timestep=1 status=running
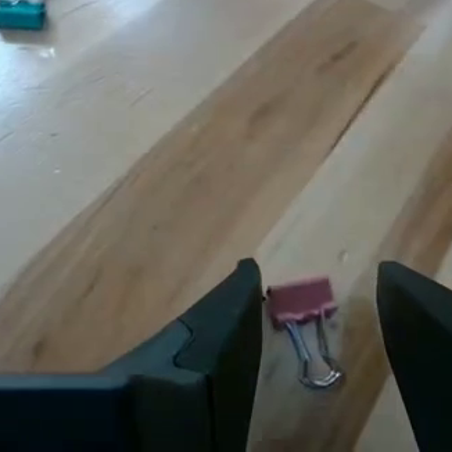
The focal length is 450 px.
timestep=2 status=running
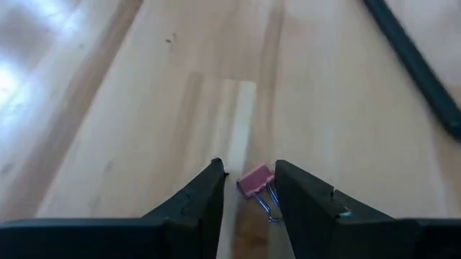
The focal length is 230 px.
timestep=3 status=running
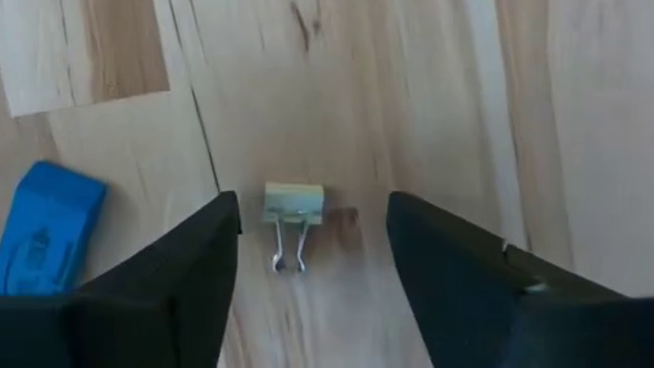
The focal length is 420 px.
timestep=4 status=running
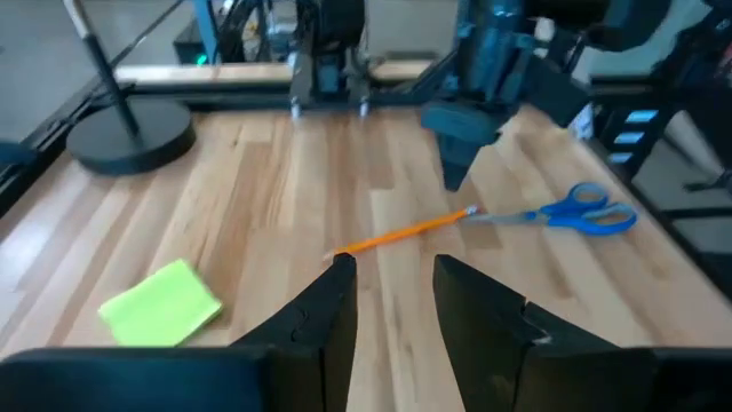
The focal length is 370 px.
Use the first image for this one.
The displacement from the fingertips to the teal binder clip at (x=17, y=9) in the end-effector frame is 101 millimeters to the left, 67 millimeters up and 66 millimeters forward.
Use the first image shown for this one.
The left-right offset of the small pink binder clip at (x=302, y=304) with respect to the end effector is 6 millimeters to the left.
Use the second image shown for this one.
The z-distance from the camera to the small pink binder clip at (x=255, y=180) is 107 millimeters.
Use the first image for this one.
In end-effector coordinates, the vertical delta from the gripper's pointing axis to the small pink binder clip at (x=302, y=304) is 6 millimeters down.
